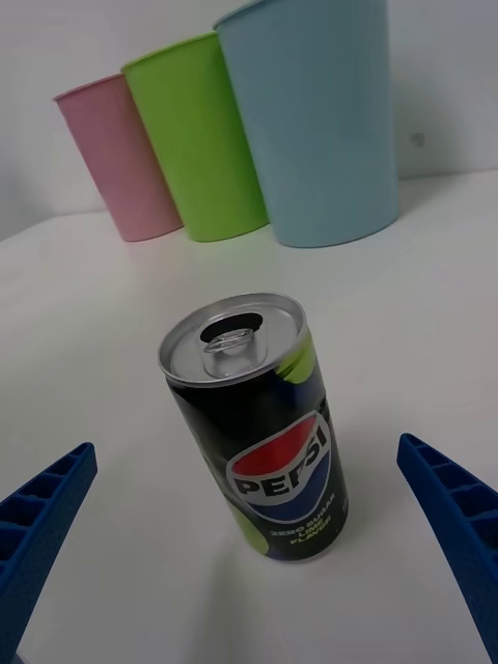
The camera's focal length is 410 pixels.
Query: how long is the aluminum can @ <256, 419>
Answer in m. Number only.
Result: 0.11
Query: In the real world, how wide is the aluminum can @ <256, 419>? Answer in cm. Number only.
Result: 5
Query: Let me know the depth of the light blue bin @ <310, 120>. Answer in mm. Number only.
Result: 367
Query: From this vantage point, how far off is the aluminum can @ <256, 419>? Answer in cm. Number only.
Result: 13
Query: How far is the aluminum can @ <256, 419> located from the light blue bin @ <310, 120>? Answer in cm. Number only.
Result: 33
